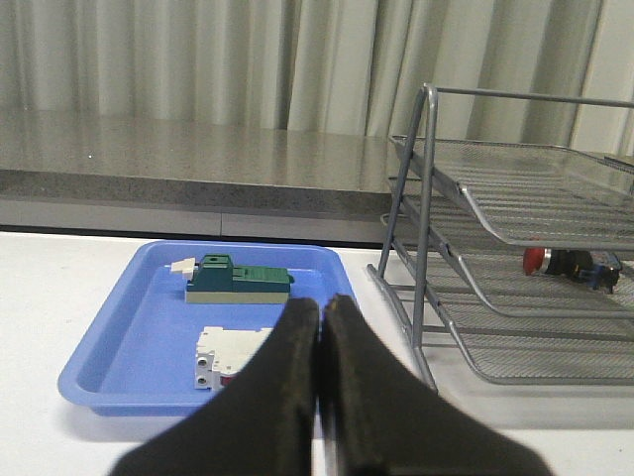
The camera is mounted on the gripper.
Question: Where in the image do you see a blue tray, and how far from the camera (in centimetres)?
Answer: (109, 347), 44 cm

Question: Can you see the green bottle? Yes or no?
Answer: no

